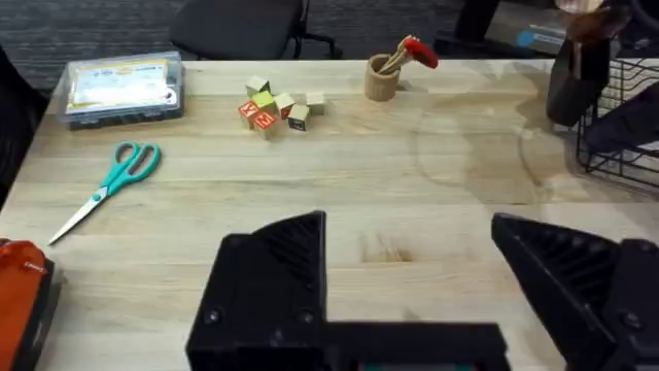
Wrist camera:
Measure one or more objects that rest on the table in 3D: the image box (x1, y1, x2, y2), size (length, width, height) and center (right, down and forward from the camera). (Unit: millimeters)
1. small wooden cup: [365, 54, 401, 102], [58, 48, 58], [87, -185, 669] mm

